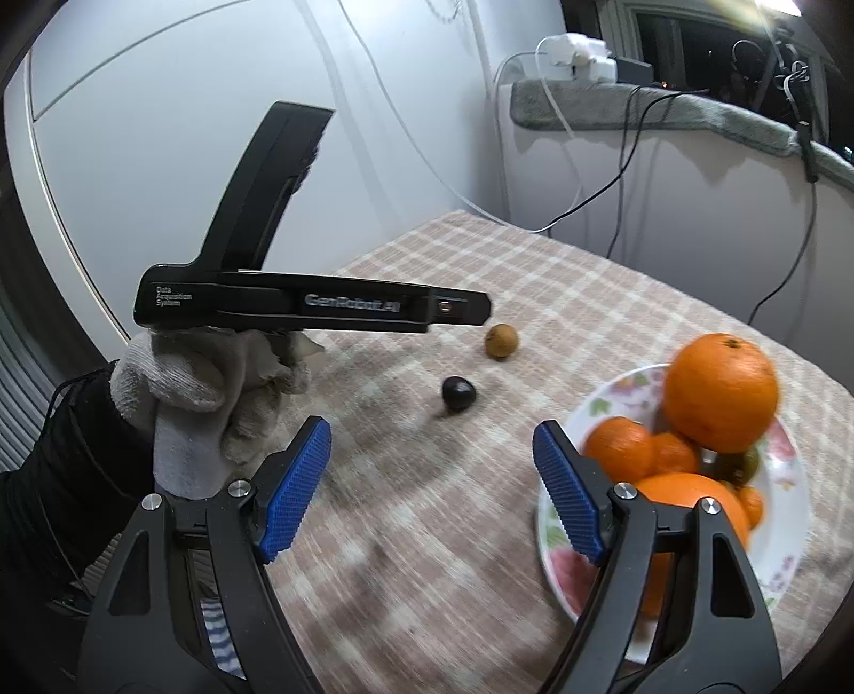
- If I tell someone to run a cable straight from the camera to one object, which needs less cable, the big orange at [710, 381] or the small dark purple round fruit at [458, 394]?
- the big orange
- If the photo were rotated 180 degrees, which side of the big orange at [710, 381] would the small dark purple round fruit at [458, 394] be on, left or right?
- right
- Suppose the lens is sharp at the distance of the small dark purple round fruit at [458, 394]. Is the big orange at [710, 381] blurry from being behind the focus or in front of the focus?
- in front of the focus
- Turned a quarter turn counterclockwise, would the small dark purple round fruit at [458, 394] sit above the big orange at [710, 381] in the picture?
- no
